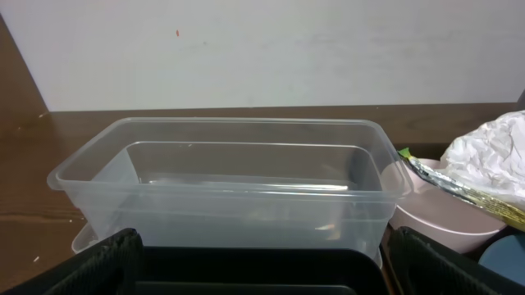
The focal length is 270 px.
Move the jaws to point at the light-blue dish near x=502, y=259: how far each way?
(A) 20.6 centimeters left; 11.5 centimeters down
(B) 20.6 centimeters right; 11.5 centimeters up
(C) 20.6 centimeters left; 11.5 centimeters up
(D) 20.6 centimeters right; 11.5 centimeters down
(D)

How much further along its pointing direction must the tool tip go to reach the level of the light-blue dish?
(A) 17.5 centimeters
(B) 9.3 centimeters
(B)

